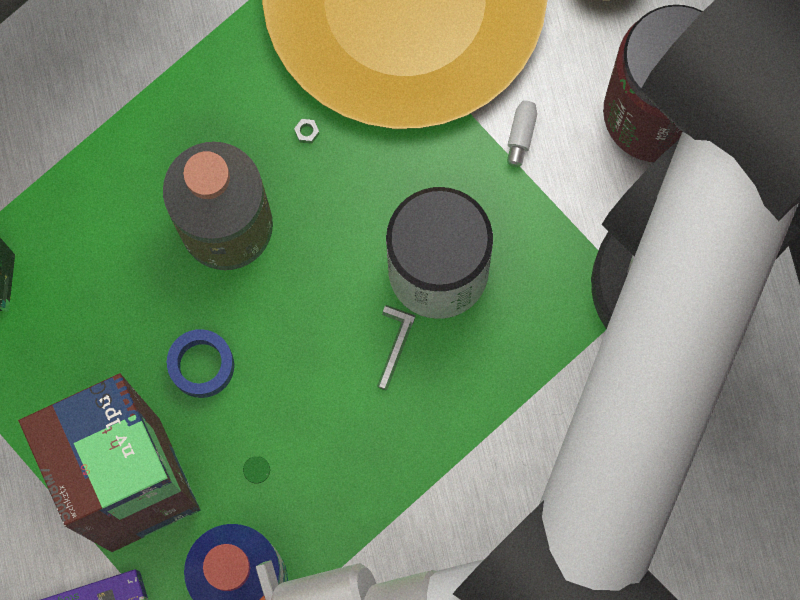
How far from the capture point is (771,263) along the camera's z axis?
3.612 ft

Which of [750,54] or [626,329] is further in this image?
[626,329]

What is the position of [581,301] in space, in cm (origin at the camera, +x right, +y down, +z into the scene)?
(13.4, 0.1, 158.8)

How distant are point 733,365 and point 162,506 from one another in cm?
43.2

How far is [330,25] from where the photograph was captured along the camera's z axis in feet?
5.34

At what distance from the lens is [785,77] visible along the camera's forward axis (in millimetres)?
1040

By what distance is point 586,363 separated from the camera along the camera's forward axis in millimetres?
1580

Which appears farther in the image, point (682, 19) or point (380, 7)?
point (380, 7)

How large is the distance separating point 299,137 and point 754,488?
0.42 metres

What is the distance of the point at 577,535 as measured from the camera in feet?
3.75

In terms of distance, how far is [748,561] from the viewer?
155.0 centimetres

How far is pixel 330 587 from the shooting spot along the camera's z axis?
1.22 m

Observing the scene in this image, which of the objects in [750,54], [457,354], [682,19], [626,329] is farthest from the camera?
[457,354]

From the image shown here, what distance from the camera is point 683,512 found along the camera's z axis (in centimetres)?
155.8

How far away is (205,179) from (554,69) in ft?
1.03

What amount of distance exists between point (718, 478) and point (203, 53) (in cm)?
49.7

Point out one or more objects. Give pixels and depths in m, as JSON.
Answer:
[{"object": "hex key", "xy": [397, 343], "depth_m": 1.576}]

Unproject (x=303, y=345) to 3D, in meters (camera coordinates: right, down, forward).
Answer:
(-0.071, 0.033, 1.584)
